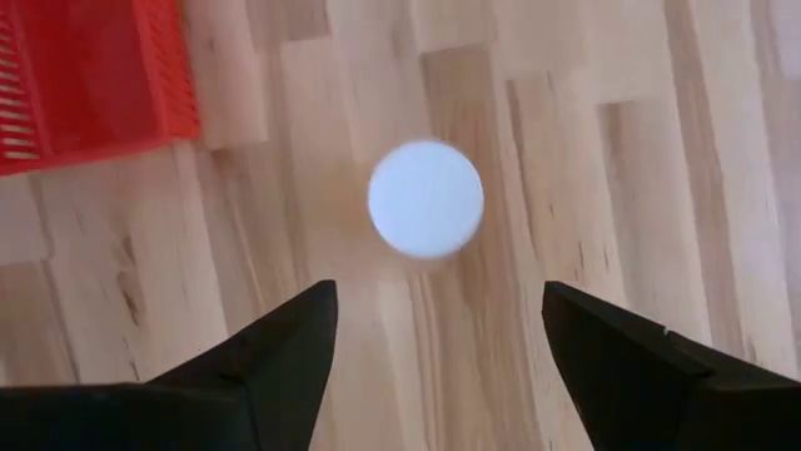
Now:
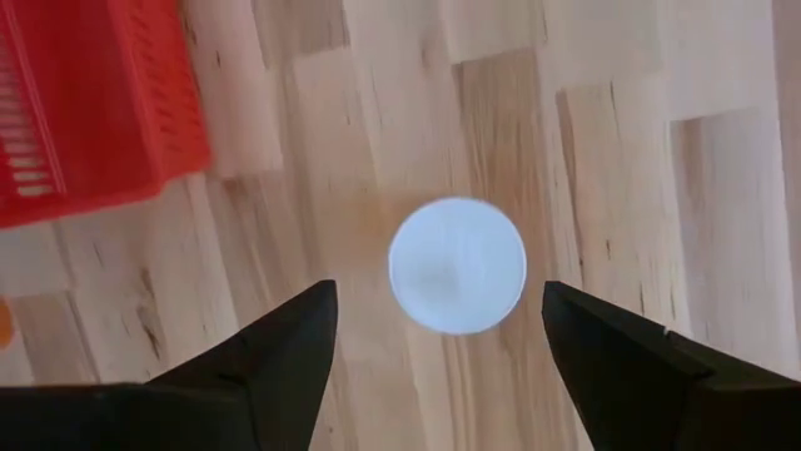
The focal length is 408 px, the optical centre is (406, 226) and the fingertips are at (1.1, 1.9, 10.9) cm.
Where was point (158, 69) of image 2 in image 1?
[160, 40]
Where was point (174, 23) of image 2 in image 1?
[173, 6]
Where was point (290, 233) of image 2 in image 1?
[273, 200]
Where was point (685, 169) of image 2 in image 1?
[610, 143]
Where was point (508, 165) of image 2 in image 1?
[467, 141]
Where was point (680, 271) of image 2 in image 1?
[611, 230]
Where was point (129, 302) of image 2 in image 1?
[108, 268]
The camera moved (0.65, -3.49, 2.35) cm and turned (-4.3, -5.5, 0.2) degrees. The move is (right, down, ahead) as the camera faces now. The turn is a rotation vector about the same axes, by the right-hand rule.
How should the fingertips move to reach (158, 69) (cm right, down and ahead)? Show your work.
In image 1: (160, 40)
Lens distortion: small
Corrected for the turn = (160, 40) rotated by (4.3, 5.5, -0.2) degrees = (202, 13)
Parallax in y = 13 − 69 = -56 px
Pixels from centre = 13 − 226 = -213 px
Depth = (focal length × move down − pixels from centre × move ahead) ÷ parallax = (408 × (-3.49) − (-213) × 2.35) ÷ (-56) = (-1423.92 − (-500.55)) ÷ (-56) = -923.37 ÷ (-56) = 16.5 cm
Right of the camera ≈ -10.2 cm
Down from the camera ≈ -6.4 cm
Offset = (right, down, depth) − fingertips = (-10.2, -6.4, 16.5) − (1.1, 1.9, 10.9) = (-11.3, -8.3, 5.6) cm
Between the fingers? no
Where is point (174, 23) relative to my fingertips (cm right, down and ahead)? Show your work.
In image 1: (173, 6)
Lens distortion: small
Corrected for the turn = (173, 6) rotated by (4.3, 5.5, -0.2) degrees = (213, -22)
Parallax in y = -22 − 23 = -45 px
Pixels from centre = -22 − 226 = -248 px
Depth = (focal length × move down − pixels from centre × move ahead) ÷ parallax = (408 × (-3.49) − (-248) × 2.35) ÷ (-45) = (-1423.92 − (-582.8)) ÷ (-45) = -841.12 ÷ (-45) = 18.7 cm
Right of the camera ≈ -10.8 cm
Down from the camera ≈ -9.5 cm
Offset = (right, down, depth) − fingertips = (-10.8, -9.5, 18.7) − (1.1, 1.9, 10.9) = (-11.9, -11.4, 7.8) cm
Between the fingers? no
